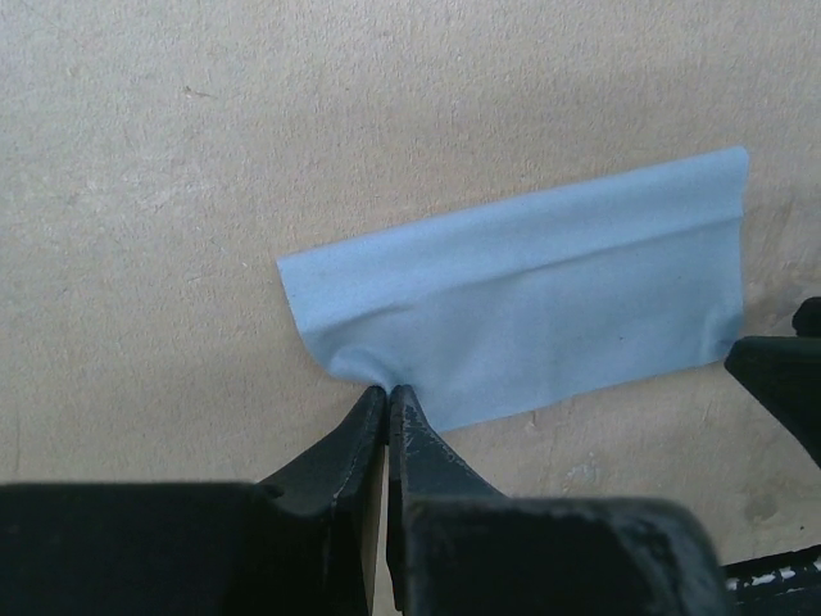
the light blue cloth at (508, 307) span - 13.7 cm.
